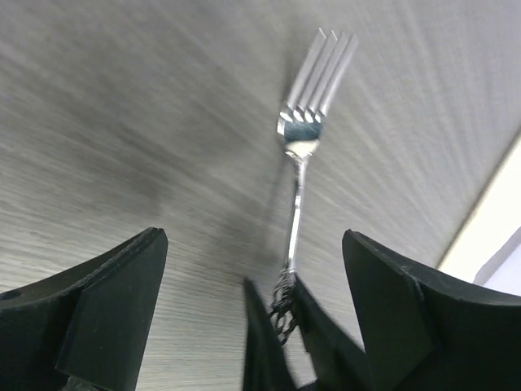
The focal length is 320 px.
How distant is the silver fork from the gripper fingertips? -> 7.8 cm
